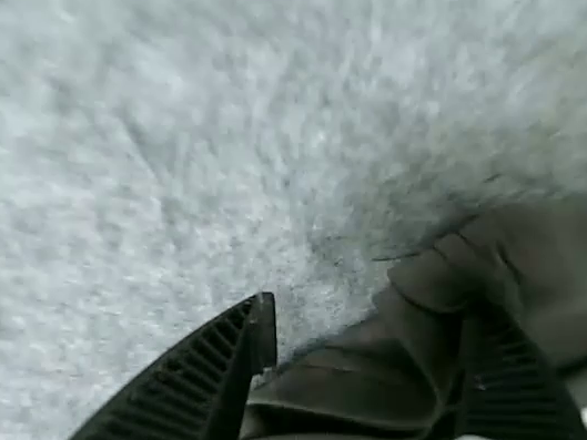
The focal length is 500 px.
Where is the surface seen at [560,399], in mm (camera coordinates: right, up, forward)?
(46, -31, 87)

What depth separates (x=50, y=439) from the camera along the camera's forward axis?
18.1 cm

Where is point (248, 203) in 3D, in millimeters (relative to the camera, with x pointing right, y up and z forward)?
(-12, 4, 134)

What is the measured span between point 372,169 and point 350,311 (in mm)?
46

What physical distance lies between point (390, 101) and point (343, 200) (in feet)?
0.092

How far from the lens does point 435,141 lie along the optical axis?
12.4 cm

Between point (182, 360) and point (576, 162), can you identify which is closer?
point (182, 360)

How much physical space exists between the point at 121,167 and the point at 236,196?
0.031 m

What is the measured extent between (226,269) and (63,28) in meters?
0.073

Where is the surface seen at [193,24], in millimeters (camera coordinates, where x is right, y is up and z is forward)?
(-22, 44, 114)

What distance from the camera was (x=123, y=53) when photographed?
11.8 centimetres

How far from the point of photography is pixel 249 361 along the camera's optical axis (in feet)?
0.381

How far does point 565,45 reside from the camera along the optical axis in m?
0.112

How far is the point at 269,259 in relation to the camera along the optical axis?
0.143 meters

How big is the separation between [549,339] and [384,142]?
6.6cm

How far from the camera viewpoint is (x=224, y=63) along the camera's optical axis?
0.118 m

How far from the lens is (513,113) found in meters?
0.120

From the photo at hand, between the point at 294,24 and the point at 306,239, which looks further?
the point at 306,239

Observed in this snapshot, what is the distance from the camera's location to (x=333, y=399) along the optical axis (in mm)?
142
